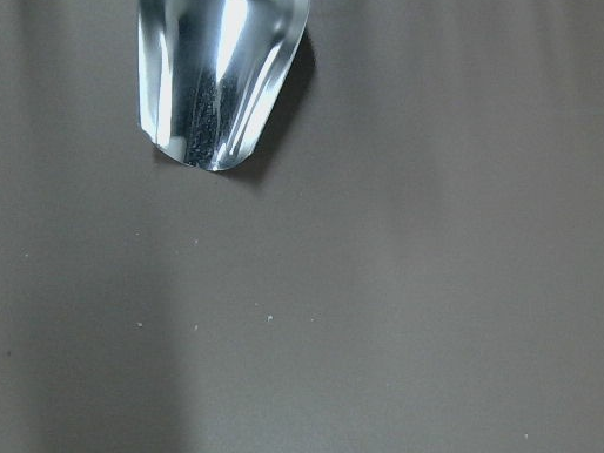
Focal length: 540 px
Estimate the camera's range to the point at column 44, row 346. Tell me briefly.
About 337 millimeters.

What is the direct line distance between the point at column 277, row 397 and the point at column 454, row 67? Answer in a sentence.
The distance is about 243 millimeters.

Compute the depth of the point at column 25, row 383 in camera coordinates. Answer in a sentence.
It's roughly 335 millimeters from the lens.

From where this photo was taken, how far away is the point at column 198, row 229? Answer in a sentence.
I'd estimate 345 millimeters.

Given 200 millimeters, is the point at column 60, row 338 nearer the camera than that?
no

